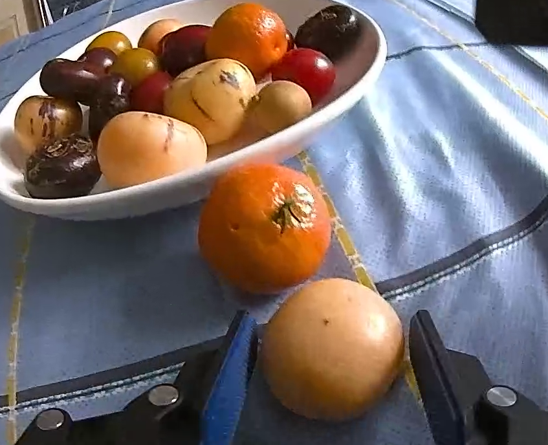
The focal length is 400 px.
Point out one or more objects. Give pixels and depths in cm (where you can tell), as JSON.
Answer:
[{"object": "white oval bowl", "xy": [334, 101]}, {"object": "orange tangerine", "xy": [266, 225], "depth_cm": 12.1}, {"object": "pale orange round fruit", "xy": [334, 348], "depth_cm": 10.0}]

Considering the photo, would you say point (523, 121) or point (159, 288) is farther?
point (523, 121)

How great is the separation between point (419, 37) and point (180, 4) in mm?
205

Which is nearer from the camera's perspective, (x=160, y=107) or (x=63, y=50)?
(x=160, y=107)

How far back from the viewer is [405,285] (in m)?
0.141

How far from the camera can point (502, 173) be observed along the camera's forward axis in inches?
6.66

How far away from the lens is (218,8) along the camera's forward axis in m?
0.303

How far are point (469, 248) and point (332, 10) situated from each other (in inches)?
6.70

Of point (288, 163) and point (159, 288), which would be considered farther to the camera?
point (288, 163)

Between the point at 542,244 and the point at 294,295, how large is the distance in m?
0.109

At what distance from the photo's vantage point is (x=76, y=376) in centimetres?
13.5

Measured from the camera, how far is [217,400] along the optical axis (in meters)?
0.079

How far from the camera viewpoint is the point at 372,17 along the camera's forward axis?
0.311 m

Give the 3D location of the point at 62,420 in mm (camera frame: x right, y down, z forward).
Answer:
(-48, 42, 70)

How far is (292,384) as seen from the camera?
101 millimetres

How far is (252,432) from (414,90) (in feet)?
0.677

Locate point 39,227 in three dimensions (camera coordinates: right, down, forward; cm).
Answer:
(-13.1, 0.3, 19.3)

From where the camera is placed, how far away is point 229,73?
170 mm
